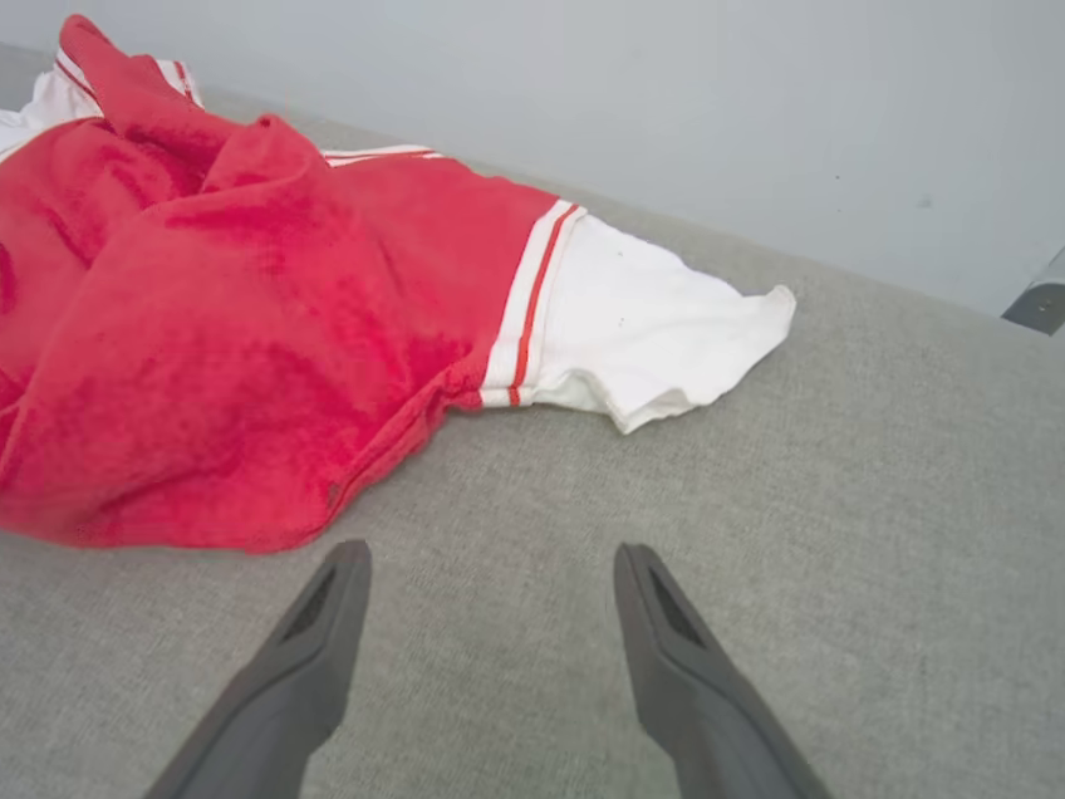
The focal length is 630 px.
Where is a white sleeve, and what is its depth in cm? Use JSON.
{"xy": [656, 334], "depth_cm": 27.4}
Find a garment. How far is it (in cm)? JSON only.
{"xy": [243, 299], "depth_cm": 20.5}
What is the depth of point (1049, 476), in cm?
26.0
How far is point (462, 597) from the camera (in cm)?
21.0
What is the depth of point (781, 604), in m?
0.216
